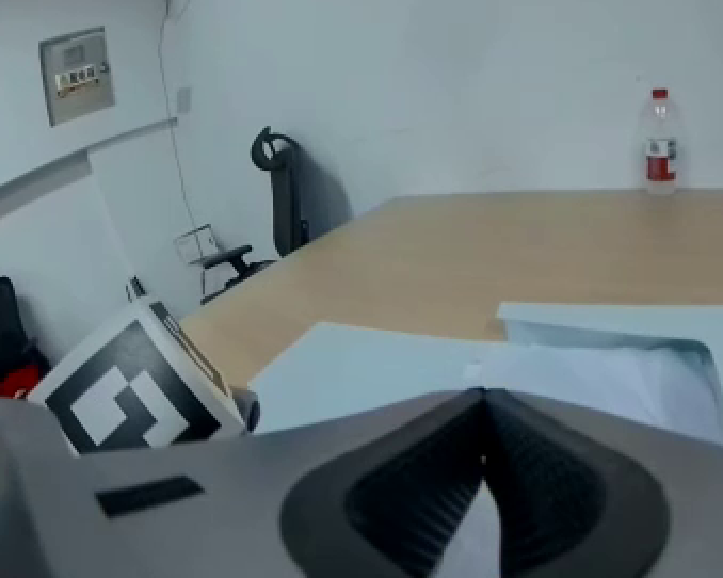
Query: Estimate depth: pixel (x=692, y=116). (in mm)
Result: 353 mm
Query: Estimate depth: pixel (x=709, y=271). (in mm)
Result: 255 mm
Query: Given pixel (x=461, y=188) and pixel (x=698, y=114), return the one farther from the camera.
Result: pixel (x=461, y=188)
